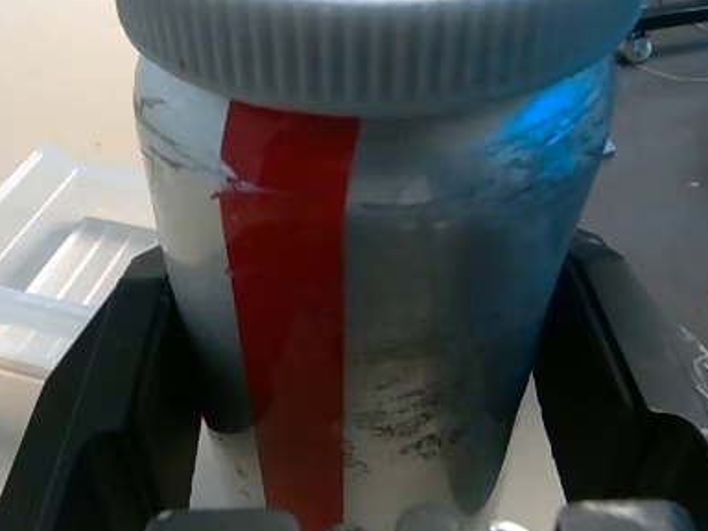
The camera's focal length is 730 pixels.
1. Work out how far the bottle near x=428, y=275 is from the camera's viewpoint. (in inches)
3.3
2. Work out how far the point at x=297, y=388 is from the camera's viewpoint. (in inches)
3.8
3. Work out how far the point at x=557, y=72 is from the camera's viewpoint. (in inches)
2.8
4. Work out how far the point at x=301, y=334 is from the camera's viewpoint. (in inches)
3.5
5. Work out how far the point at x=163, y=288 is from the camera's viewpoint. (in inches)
4.2
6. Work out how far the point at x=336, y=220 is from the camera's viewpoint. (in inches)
3.0
